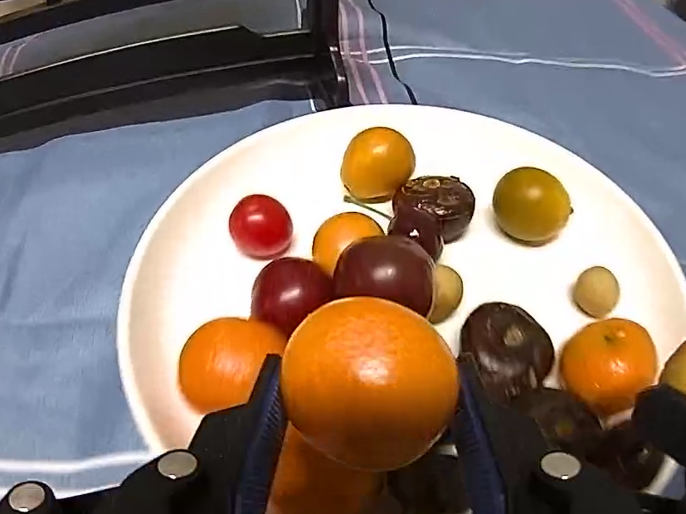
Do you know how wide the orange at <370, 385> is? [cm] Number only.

3.7

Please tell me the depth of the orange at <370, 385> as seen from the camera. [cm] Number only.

9.6

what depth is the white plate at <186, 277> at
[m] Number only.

0.226

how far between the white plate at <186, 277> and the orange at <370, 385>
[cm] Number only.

15.5

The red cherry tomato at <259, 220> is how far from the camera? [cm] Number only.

23.4

